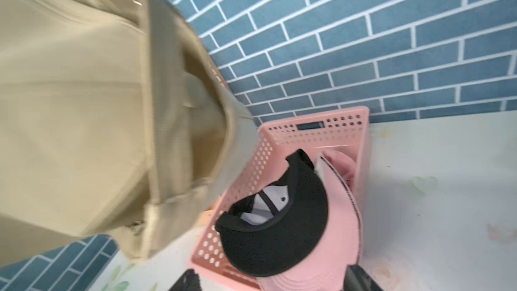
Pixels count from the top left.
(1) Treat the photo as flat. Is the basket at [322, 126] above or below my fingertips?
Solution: above
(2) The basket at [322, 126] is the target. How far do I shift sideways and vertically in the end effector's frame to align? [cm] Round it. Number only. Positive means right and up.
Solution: 12, -8
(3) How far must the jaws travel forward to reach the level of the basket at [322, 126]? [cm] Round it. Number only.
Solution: 40
